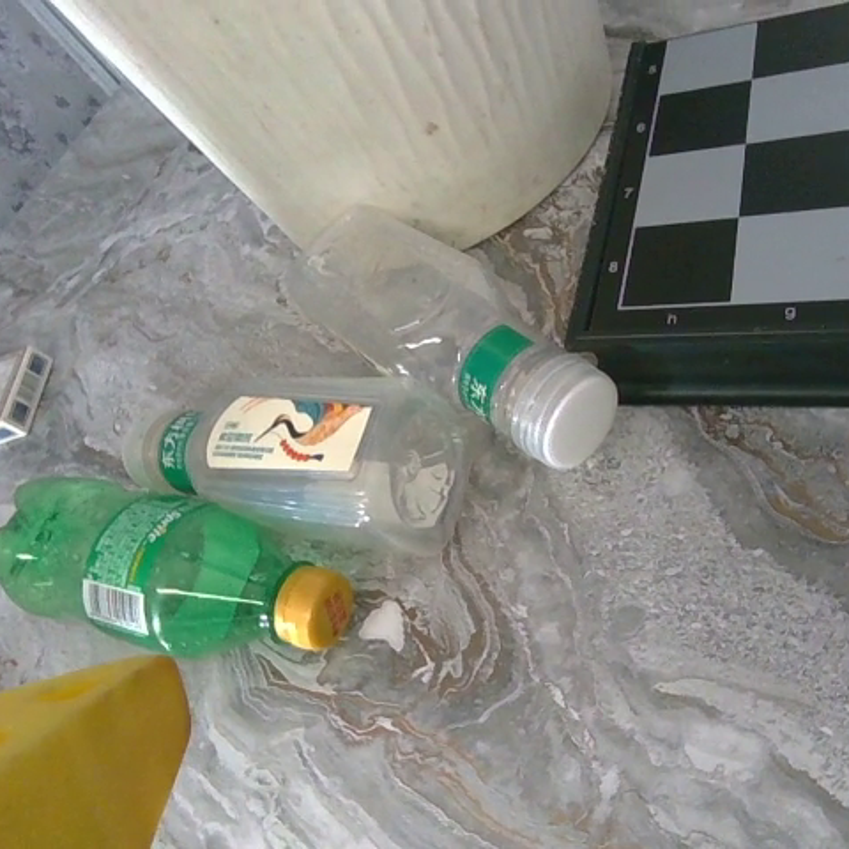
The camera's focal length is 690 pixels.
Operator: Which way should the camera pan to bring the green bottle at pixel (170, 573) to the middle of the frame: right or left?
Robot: Left
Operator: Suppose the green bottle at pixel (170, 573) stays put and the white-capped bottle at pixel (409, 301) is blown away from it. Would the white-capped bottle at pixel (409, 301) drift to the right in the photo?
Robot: Yes
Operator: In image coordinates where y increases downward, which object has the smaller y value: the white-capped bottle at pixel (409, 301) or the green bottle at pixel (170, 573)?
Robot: The white-capped bottle
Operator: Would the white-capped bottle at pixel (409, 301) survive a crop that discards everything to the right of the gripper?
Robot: Yes
